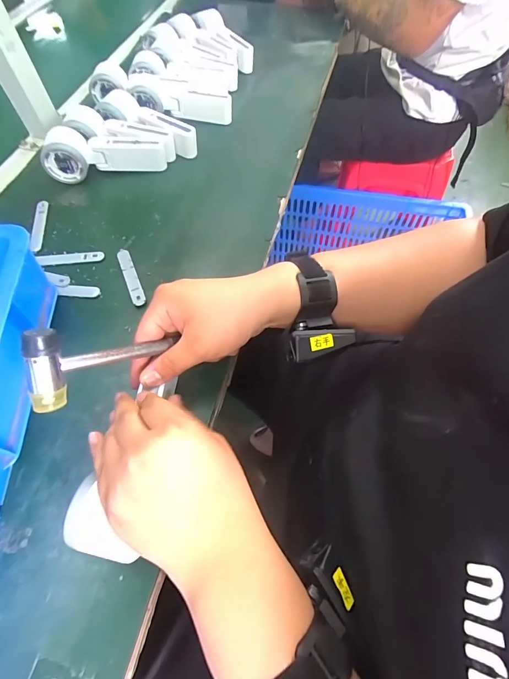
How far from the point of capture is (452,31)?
2.335ft

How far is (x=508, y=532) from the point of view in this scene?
17.4cm

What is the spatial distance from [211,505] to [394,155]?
3.344 ft

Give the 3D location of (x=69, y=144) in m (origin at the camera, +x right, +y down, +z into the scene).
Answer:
(-0.261, -0.275, 0.495)

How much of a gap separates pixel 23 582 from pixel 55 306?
27.2 centimetres

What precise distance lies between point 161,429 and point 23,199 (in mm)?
460

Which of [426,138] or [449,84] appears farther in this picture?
[426,138]

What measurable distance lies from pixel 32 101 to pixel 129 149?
7.26 inches

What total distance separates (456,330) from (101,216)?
1.491 ft

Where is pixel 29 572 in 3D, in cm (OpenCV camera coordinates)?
(-18.2, 18.9, 28.5)

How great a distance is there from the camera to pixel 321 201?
1.03 metres

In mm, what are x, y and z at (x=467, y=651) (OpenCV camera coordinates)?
(97, 142, 160)

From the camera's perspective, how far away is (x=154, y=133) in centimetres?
51.4

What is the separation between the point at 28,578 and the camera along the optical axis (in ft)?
0.93

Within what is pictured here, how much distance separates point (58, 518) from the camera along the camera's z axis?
0.31m

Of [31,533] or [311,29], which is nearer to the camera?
[31,533]

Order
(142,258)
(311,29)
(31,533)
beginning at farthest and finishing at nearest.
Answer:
1. (311,29)
2. (142,258)
3. (31,533)

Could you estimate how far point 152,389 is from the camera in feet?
1.03

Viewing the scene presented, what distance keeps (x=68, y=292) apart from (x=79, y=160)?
210 millimetres

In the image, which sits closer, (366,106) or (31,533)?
(31,533)

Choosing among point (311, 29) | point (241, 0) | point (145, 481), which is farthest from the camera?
point (241, 0)

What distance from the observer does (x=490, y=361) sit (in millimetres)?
229

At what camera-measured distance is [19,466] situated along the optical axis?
1.064ft
